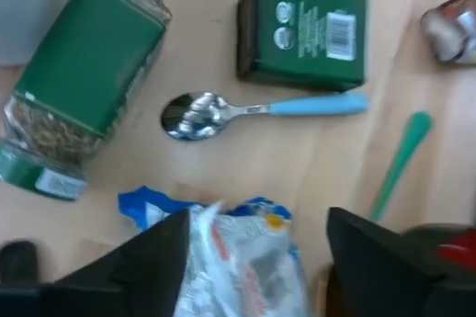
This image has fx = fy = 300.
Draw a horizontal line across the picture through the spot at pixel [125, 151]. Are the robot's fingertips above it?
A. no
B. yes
A
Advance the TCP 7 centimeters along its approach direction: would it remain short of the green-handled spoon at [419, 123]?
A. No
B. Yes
B
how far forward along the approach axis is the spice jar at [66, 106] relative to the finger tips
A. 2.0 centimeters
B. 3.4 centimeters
B
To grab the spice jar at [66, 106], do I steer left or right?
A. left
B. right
A
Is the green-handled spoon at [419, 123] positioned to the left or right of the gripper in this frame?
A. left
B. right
B
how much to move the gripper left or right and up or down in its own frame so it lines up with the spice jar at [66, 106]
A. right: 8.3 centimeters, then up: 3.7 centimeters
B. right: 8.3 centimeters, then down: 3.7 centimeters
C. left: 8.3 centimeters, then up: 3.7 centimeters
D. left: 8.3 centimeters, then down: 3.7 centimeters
C
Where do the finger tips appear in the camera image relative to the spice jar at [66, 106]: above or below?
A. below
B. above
A
